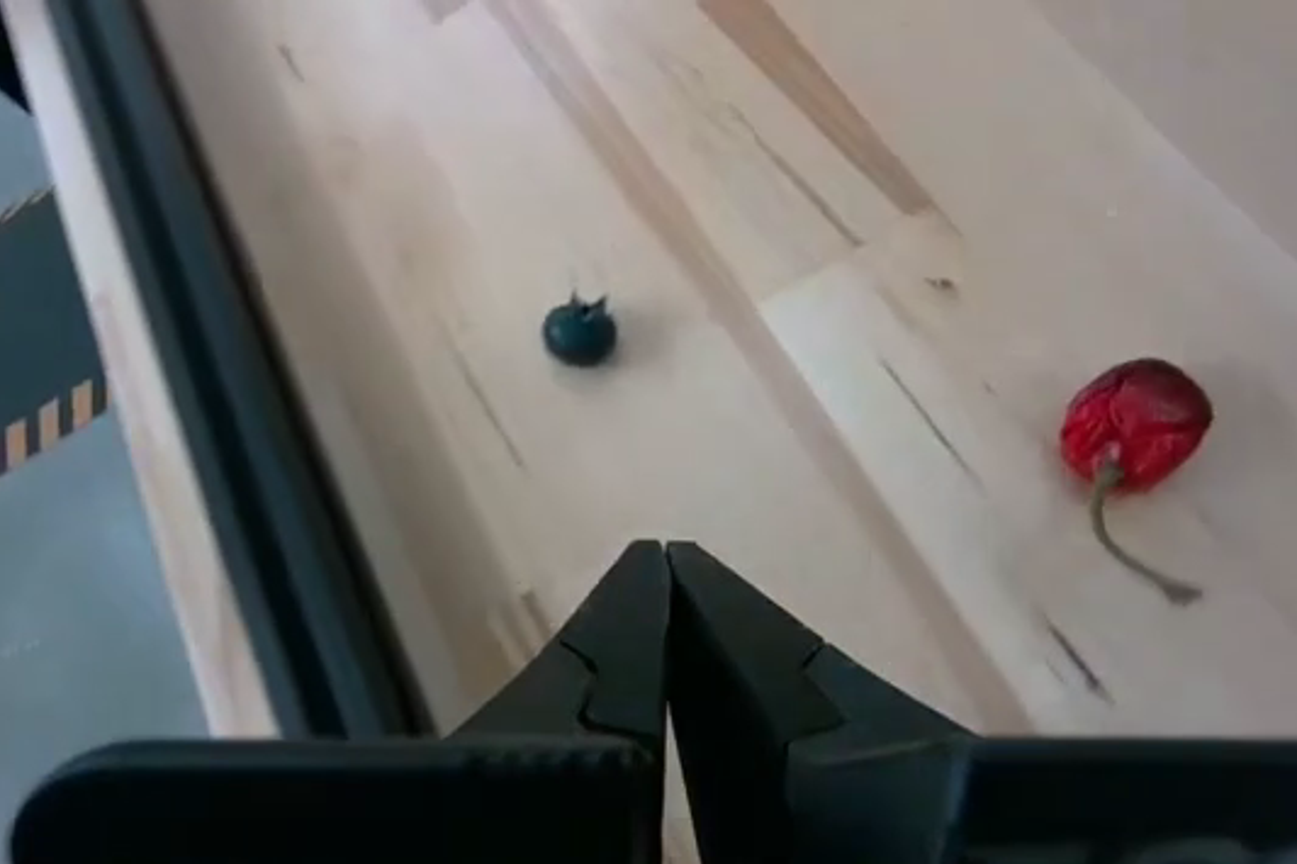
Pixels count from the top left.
The real width of the dark berry near <580, 329> is roughly 0.015 m.
Comparing how far the red cherry near <1137, 419> and the dark berry near <580, 329> are from the camera, the farther is the dark berry.
The segment joining the red cherry near <1137, 419> and the dark berry near <580, 329> has a length of 0.100 m.
Relative to the camera, the black frame rail near <210, 366> sits at a depth of 0.168 m.
